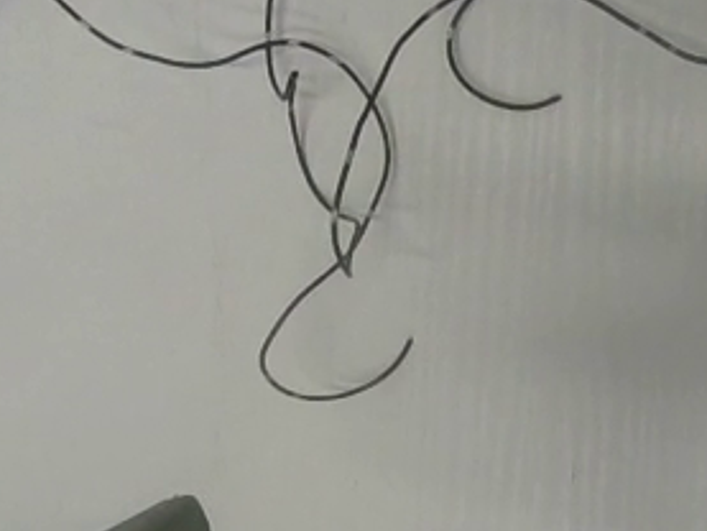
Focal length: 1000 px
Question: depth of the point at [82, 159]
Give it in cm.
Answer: I'd say 34.4 cm.

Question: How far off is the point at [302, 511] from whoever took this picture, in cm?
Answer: Roughly 31.2 cm from the viewpoint.

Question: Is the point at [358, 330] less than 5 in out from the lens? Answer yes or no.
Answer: no

